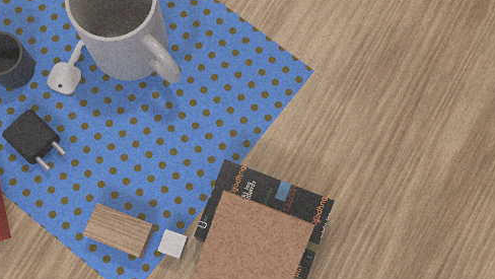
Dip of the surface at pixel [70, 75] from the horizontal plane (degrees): 0
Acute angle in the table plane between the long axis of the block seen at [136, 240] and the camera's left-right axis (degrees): 21
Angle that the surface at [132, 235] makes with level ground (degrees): 0
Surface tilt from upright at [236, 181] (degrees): 90
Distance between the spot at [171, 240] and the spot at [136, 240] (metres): 0.030
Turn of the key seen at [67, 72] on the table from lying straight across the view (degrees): 68
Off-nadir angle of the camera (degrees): 16
